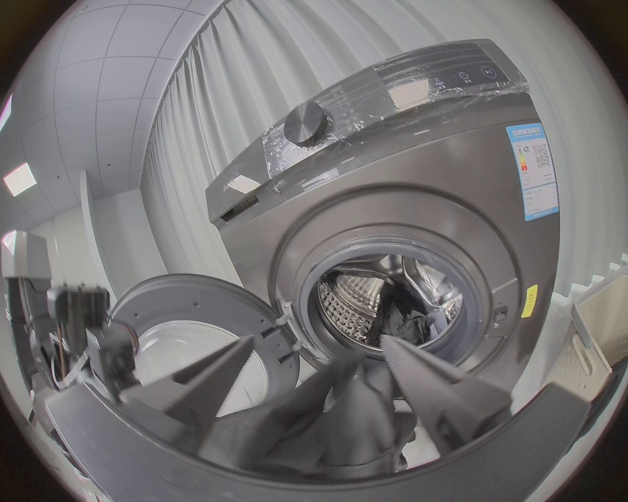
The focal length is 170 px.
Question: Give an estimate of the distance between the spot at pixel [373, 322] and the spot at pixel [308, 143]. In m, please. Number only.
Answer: 0.563

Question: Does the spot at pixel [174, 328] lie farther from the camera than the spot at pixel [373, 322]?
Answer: No.

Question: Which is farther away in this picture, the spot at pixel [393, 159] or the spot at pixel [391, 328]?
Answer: spot at pixel [391, 328]

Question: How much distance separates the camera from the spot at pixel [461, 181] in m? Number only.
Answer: 0.143

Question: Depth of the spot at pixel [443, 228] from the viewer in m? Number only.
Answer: 0.176

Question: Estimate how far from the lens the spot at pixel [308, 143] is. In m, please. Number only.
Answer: 0.193

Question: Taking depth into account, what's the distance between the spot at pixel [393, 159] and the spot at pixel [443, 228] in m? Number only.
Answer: 0.102

